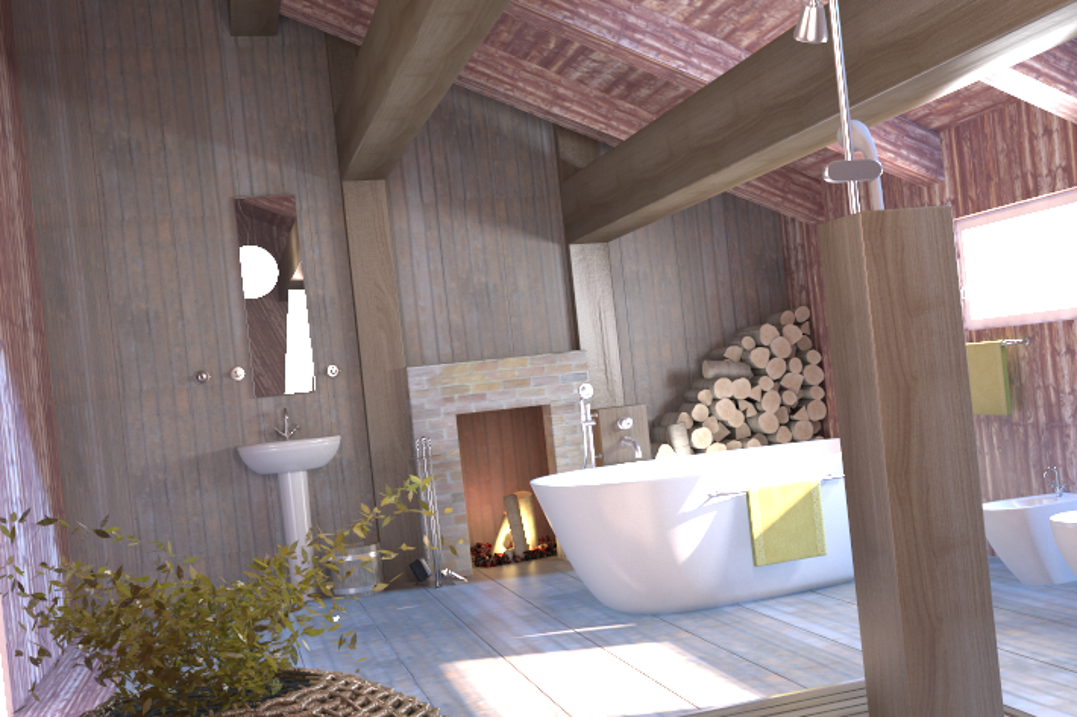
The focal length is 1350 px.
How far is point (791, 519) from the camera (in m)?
6.14
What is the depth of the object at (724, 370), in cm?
860.3
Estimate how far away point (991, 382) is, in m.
6.64
